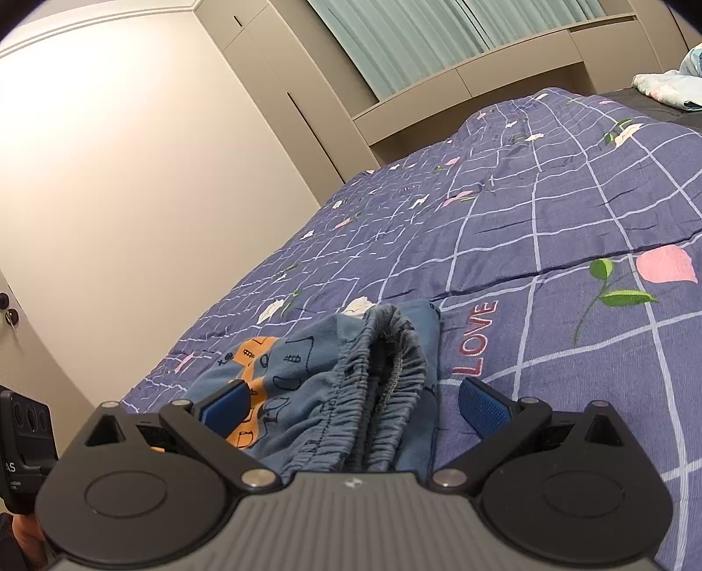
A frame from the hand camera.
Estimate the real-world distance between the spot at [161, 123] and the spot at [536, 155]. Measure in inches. 72.9
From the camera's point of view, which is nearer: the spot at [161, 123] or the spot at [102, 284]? spot at [102, 284]
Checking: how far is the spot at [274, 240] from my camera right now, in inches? 74.5
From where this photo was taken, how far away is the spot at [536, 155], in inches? 14.6
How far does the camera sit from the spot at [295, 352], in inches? 6.9
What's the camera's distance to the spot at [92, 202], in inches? 42.9
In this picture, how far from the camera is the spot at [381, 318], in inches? 5.2
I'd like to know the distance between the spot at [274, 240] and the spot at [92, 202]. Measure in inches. 43.0
